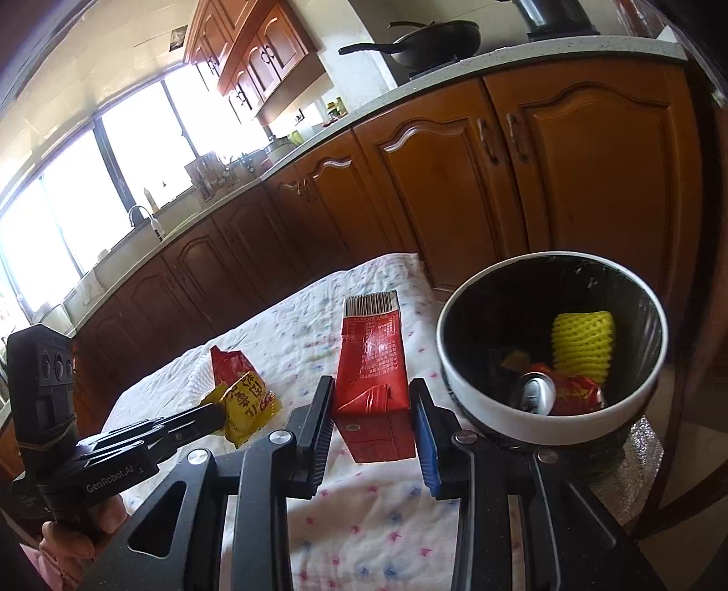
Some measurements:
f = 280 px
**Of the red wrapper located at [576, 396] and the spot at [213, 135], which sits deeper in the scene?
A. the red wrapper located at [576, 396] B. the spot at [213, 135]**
B

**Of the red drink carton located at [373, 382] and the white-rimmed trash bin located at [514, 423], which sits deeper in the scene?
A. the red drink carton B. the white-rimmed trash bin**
B

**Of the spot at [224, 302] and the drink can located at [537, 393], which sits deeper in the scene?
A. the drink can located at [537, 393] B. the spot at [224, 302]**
B

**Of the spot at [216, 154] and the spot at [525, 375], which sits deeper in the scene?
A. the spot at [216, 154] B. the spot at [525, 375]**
A

